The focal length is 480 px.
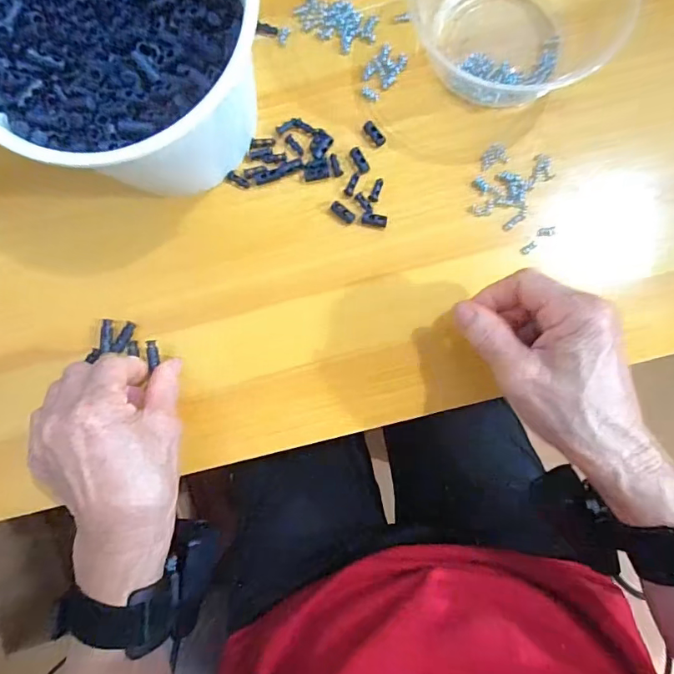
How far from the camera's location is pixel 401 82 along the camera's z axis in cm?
34.9

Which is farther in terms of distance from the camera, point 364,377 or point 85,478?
point 364,377

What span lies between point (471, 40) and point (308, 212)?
0.173 meters

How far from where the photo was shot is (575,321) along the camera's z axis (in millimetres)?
247

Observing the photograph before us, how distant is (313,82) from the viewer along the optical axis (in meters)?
0.357

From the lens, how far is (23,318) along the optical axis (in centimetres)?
36.0

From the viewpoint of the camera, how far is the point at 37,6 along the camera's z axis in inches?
10.56

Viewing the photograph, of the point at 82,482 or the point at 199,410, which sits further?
the point at 199,410

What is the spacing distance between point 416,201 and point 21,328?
30.6 centimetres

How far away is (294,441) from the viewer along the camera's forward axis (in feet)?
1.101

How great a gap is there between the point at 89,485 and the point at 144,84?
0.221 metres

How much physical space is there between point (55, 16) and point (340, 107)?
0.180 m

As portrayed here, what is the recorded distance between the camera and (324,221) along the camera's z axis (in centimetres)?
34.5

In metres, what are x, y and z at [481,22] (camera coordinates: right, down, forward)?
(0.105, -0.227, 0.349)

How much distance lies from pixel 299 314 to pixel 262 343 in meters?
0.034

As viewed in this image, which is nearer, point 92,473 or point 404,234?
point 92,473

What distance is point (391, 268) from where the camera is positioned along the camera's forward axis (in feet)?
1.127

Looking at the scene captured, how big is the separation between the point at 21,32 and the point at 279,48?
168 millimetres

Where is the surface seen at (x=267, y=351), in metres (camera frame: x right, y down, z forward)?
(-0.050, 0.011, 0.348)

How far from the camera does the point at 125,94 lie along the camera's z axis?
0.862 ft

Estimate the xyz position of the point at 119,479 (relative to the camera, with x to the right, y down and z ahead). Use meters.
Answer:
(-0.119, 0.078, 0.263)
